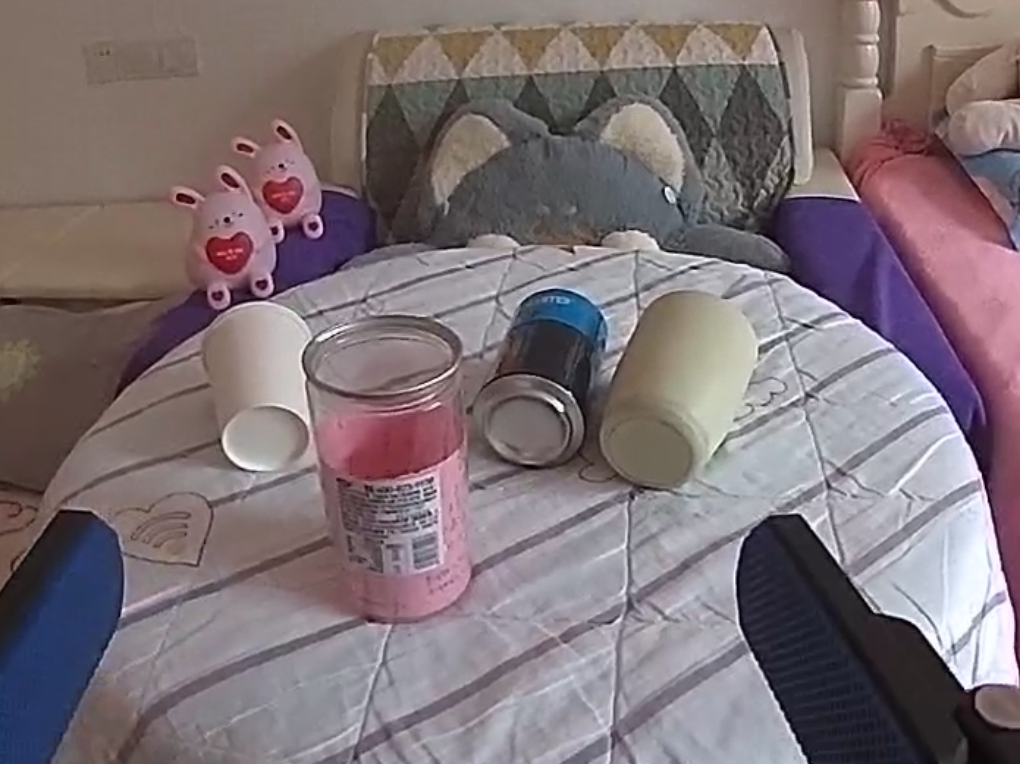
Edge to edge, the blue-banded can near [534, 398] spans 5.5 centimeters.
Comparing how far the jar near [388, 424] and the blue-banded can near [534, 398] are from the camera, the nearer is the jar.
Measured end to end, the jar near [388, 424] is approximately 14.2 centimeters.
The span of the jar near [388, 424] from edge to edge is 6.1 centimeters.
